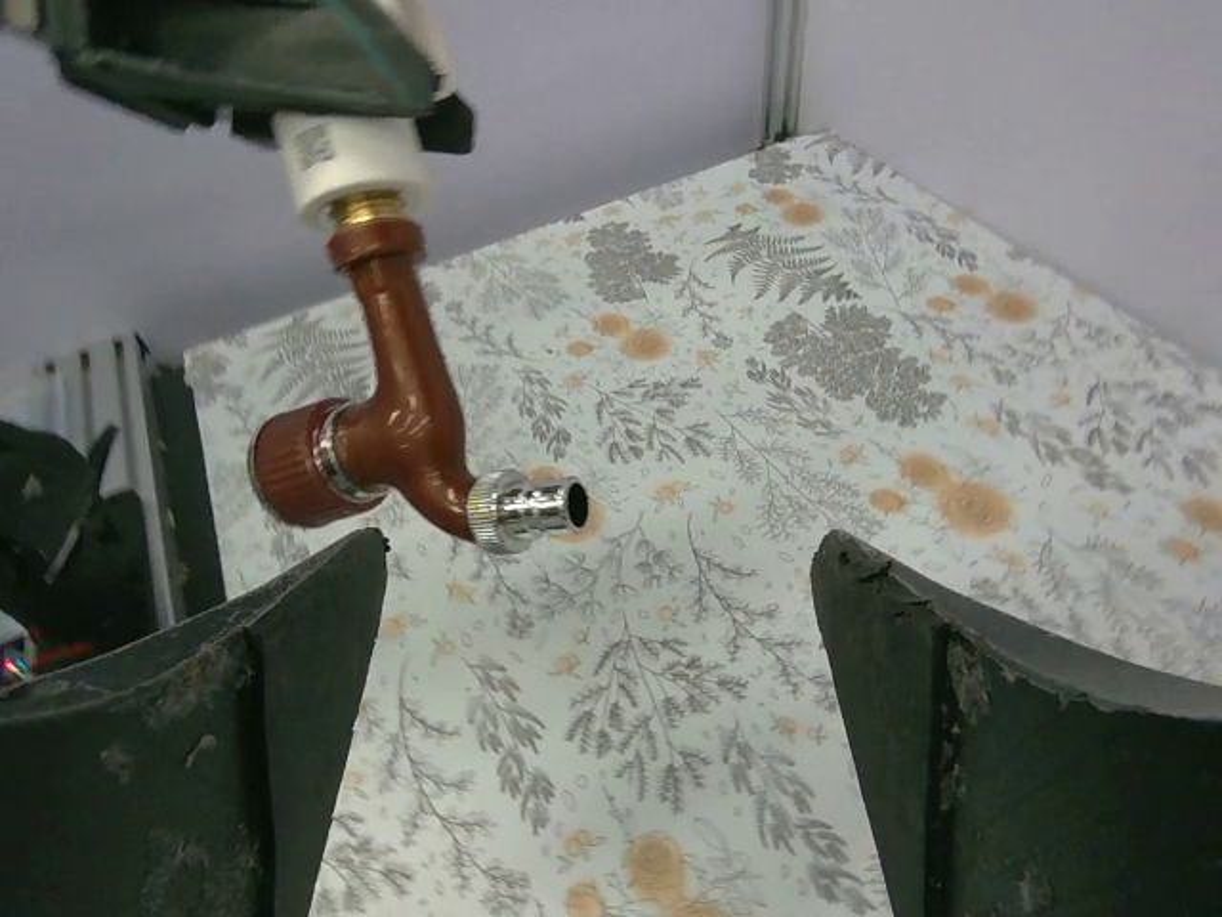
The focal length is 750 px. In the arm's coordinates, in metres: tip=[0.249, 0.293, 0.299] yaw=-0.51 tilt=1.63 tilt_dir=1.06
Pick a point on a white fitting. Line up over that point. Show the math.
White fitting: pixel (337, 157)
Spot straight below the gripper: (618, 895)
Error right in the image ≈ -0.067 m
Error up in the image ≈ 0.103 m
Image right, in the arm's axes = (cos(yaw), sin(yaw)) = (cos(-0.51), sin(-0.51)) = (0.873, -0.488)
Image up, in the arm's axes = (-sin(yaw), cos(yaw)) = (0.488, 0.873)
Move = error right × image right + error up × image up = -0.067 × (0.873, -0.488) + 0.103 × (0.488, 0.873) = (-0.008, 0.123) m
New position = tip + move = (0.249, 0.293) + (-0.008, 0.123) = (0.241, 0.416) m
Distance to move = √((-0.008)² + 0.123²) = 0.123 m
Lined up to begin with (within 0.02 m)? 0.123 ≥ 0.02, so no
